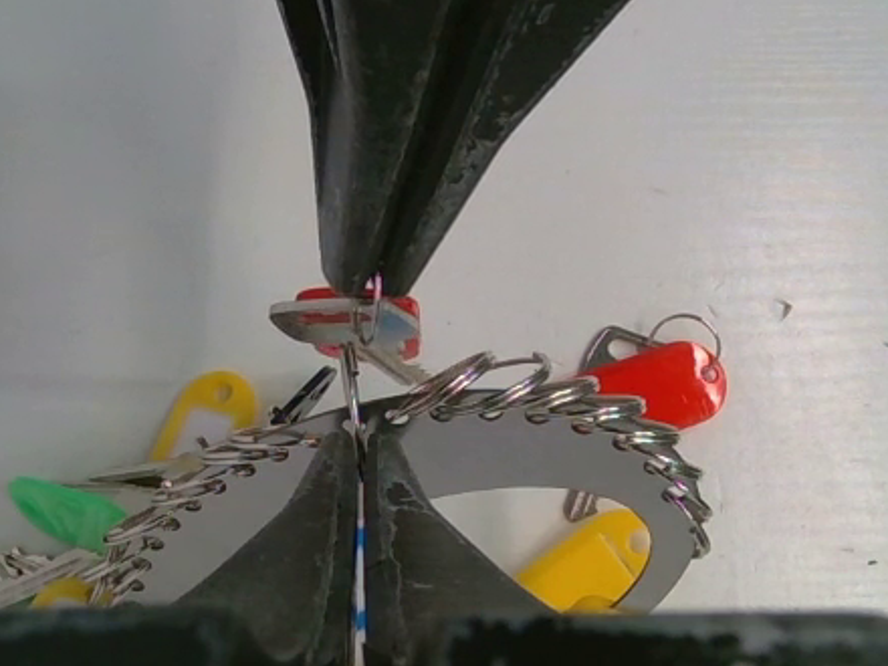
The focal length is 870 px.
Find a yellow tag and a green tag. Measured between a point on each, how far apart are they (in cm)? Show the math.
Yellow tag: pixel (214, 408), depth ≈ 23.7 cm
Green tag: pixel (73, 513), depth ≈ 22.7 cm
Difference across the image ≈ 4.4 cm
Depth difference = 23.7 − 22.7 = 1.0 cm
Straight-line distance = √(difference across the image² + depth difference²) = √(4.4² + 1.0²) = 4.5 cm
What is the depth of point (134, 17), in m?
0.271
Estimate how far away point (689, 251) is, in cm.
24.0
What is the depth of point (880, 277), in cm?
23.5
